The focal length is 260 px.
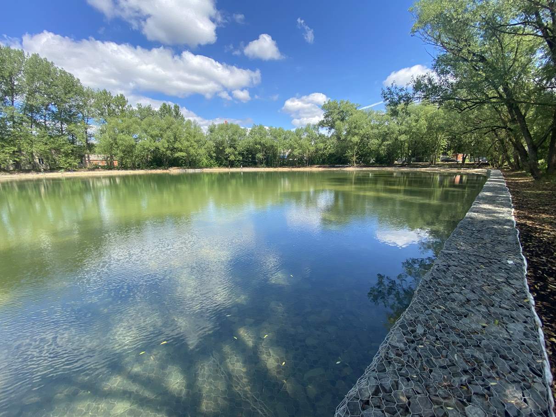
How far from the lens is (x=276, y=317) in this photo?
3.86 metres

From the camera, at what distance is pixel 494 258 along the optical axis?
4.64 m

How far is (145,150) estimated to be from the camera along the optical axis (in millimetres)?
45014

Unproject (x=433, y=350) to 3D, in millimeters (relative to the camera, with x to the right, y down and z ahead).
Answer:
(1552, 1418, 2548)

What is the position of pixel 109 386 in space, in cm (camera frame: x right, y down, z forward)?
(-183, 194, 278)

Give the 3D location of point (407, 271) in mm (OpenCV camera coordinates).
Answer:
(2713, 1311, 5358)

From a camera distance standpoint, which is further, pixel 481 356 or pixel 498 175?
pixel 498 175

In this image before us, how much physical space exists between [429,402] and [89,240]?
28.5 ft

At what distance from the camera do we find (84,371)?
2.98 meters

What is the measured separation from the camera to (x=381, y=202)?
13.2m

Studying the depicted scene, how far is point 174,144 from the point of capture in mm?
47610

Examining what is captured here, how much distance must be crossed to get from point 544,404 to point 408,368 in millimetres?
906

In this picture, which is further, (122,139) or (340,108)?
(340,108)

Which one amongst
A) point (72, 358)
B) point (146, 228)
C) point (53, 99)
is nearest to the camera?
point (72, 358)

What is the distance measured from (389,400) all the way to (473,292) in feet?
7.76

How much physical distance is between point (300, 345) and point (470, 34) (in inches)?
536

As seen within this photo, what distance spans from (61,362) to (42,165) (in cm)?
5169

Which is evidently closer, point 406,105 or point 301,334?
point 301,334

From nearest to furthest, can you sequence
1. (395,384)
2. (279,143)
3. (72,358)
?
1. (395,384)
2. (72,358)
3. (279,143)

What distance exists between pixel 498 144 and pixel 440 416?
38.7 m

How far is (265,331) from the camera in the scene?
3.57 meters

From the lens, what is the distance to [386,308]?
13.3ft

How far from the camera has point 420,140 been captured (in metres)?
41.1
